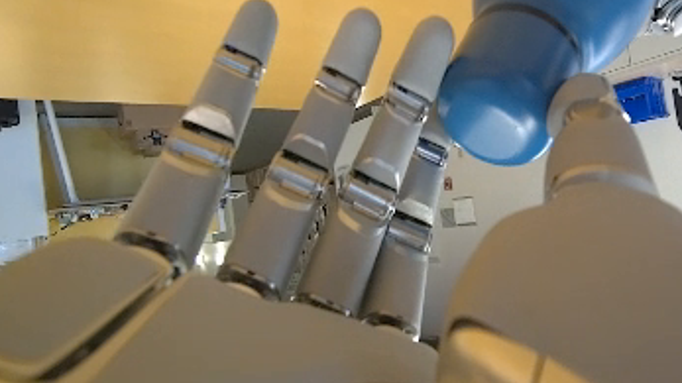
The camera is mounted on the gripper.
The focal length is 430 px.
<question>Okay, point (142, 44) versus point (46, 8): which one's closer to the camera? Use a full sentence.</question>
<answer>Of point (142, 44) and point (46, 8), the one in front from the camera's view is point (46, 8).</answer>
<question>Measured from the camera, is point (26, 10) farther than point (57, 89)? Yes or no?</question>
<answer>No</answer>
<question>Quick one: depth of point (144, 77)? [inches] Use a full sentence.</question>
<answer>Relative to the camera, point (144, 77) sits at a depth of 48.5 inches.</answer>
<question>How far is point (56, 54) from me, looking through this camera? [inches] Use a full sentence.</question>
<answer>Measured from the camera, point (56, 54) is 40.2 inches away.</answer>
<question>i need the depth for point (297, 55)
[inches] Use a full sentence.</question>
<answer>By my estimate, point (297, 55) is 47.0 inches from the camera.</answer>
